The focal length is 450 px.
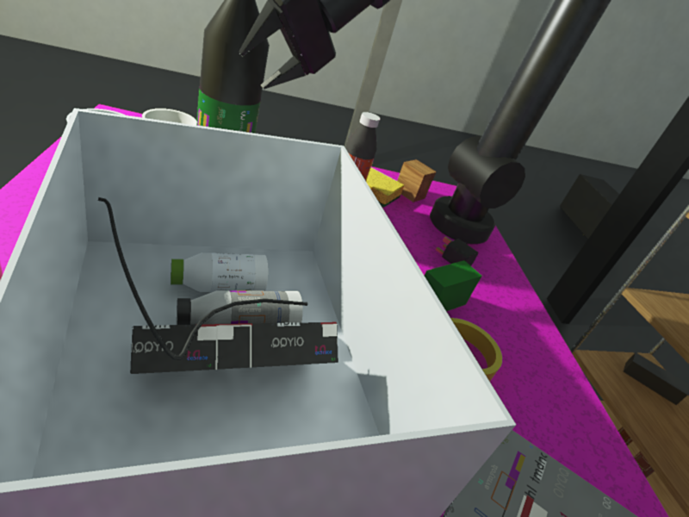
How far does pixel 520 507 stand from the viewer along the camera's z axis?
16.16 inches

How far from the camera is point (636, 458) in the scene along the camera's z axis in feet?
4.029

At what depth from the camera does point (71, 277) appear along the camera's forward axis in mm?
466

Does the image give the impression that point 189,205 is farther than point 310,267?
No

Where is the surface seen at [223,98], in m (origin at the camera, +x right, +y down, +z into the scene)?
(-0.168, -0.221, 0.627)

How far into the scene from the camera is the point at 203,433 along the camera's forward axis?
404 mm

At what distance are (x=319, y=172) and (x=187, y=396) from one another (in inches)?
12.33

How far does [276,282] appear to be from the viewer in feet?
1.945

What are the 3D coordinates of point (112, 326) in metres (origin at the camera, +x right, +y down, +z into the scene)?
(-0.241, 0.070, 0.470)

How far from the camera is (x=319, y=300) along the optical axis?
0.588 meters

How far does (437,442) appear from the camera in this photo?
0.890 feet

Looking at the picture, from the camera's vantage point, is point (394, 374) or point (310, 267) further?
point (310, 267)

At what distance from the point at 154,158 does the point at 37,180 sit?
9.56 inches

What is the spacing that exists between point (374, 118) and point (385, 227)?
13.38 inches

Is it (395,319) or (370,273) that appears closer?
(395,319)

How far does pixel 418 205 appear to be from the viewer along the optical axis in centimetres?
89.4

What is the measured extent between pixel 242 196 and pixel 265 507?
398 millimetres

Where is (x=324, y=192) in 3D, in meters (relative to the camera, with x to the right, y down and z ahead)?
(-0.027, -0.089, 0.611)

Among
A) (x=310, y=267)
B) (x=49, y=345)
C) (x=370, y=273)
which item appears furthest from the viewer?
(x=310, y=267)

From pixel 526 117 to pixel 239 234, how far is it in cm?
47.8

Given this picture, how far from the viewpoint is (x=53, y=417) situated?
38.1 cm

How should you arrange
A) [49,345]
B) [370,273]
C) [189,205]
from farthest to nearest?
[189,205], [370,273], [49,345]

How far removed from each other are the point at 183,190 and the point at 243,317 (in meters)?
0.186
